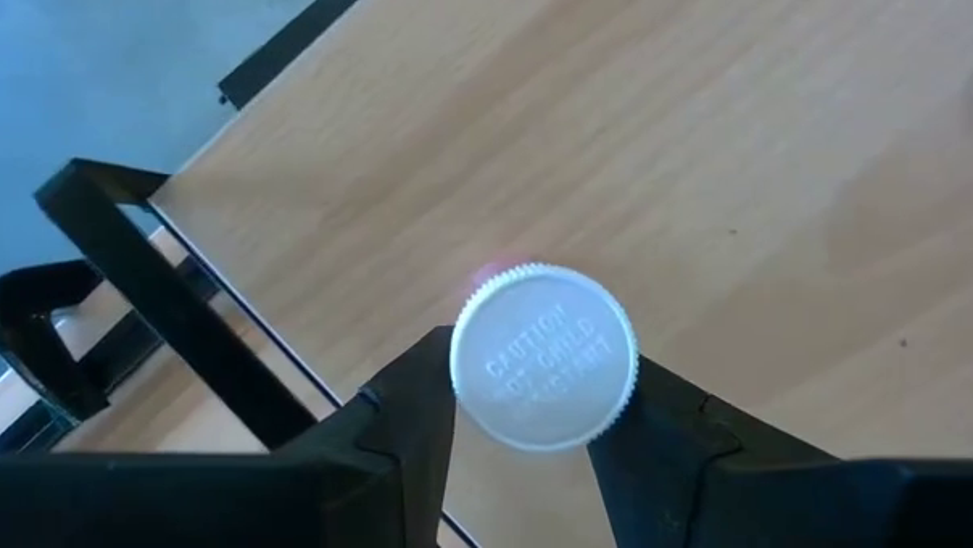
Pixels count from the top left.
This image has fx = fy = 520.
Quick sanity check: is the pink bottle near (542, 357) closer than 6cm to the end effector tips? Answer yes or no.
yes

